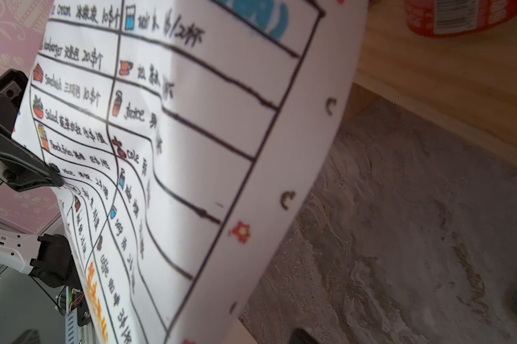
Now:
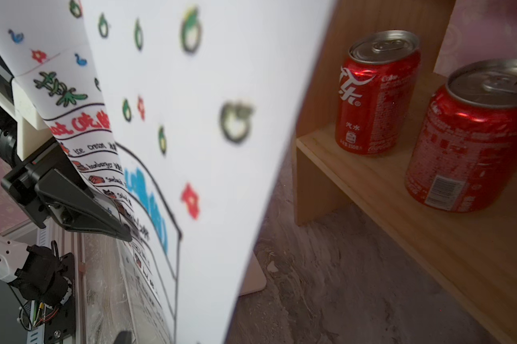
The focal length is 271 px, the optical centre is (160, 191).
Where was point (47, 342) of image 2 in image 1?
[80, 324]
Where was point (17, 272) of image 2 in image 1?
[31, 262]
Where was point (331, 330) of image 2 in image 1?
[367, 254]
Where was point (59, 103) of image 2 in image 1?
moved
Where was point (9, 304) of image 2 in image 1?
[48, 296]
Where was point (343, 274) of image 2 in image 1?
[377, 184]
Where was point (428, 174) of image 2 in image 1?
out of view
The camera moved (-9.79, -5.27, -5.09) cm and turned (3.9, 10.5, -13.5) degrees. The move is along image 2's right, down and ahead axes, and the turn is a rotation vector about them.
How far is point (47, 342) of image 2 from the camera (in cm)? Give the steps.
Same point in image 1: (80, 324)
Lens distortion: small, but non-square pixels can throw off triangulation
Estimated depth ≈ 56.9 cm
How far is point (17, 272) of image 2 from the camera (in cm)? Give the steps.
Same point in image 1: (31, 262)
Lens distortion: small, but non-square pixels can throw off triangulation
Estimated depth ≈ 51.8 cm
